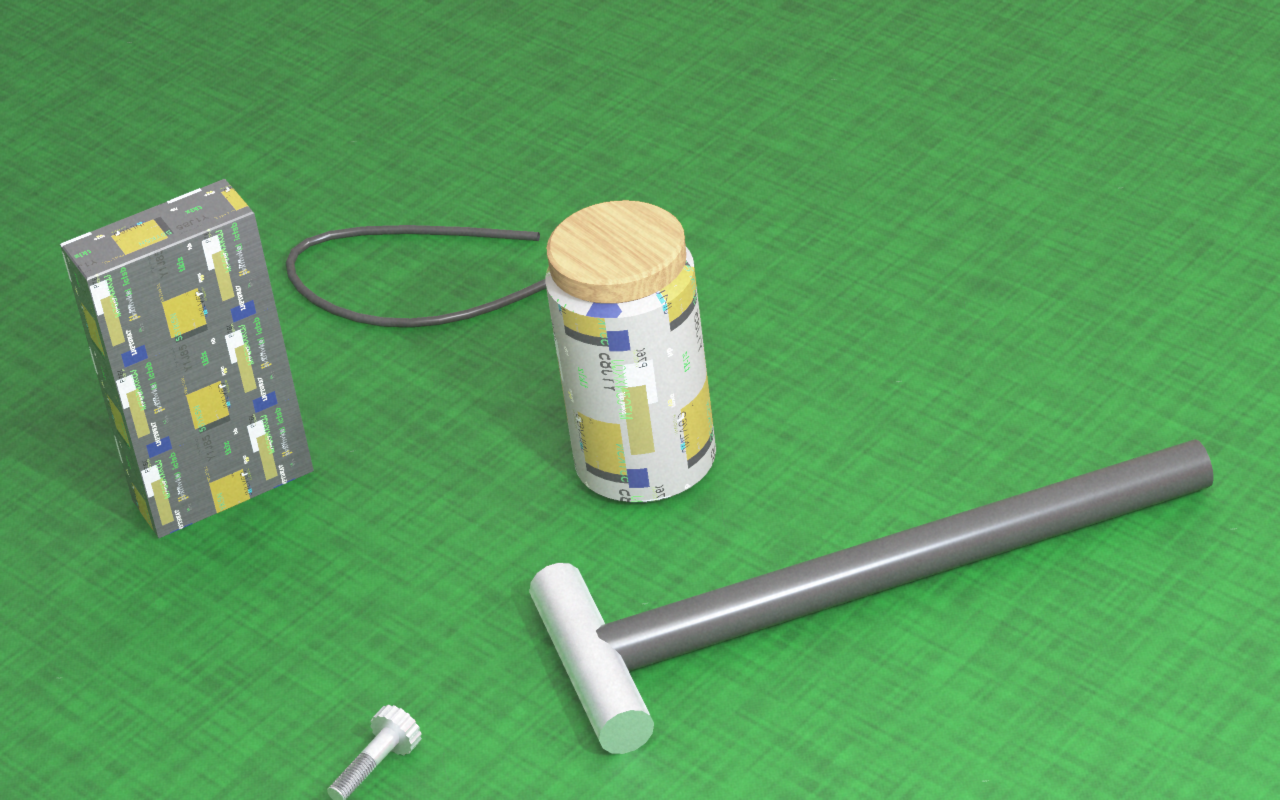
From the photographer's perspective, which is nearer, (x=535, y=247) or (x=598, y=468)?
(x=598, y=468)

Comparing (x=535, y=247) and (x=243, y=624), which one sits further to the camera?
(x=535, y=247)

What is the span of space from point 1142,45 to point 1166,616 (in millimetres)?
491

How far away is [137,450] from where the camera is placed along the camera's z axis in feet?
5.06

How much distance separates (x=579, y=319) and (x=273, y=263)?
0.33 metres

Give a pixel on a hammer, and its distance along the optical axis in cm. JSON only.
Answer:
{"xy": [829, 581], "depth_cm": 147.1}

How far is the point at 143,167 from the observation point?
72.69 inches

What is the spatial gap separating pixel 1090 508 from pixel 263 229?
0.55m

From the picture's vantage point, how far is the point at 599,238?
1.50 meters

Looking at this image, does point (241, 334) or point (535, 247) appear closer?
point (241, 334)

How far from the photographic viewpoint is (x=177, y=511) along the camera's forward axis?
157.7cm

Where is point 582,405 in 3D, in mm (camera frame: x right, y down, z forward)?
(-29, 3, 1527)

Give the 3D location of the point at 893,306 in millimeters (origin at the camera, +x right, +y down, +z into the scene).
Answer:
(137, -51, 1664)

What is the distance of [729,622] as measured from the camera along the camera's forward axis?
1.46 m

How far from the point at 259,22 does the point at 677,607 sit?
0.66m

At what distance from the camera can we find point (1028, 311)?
164.9 cm

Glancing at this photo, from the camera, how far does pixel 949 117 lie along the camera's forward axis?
1.80m

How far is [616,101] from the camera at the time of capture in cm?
184.7
